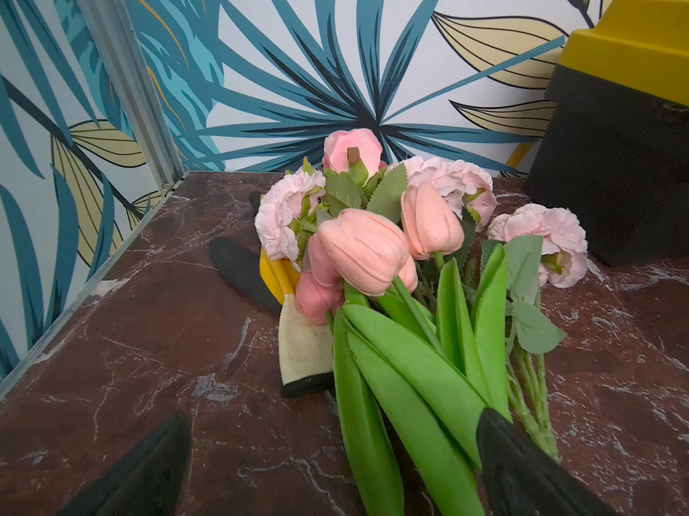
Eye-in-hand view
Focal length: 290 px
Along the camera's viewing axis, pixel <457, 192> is 25.1 cm out.
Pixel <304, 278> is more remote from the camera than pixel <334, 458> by 4.3 cm.
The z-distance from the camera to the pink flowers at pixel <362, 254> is 13.8 cm.
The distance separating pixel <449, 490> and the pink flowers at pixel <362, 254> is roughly 9.8 cm.
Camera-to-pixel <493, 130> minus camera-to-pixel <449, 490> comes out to 28.7 cm.
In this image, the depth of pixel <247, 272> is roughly 25.8 cm.
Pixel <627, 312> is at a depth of 25.3 cm.
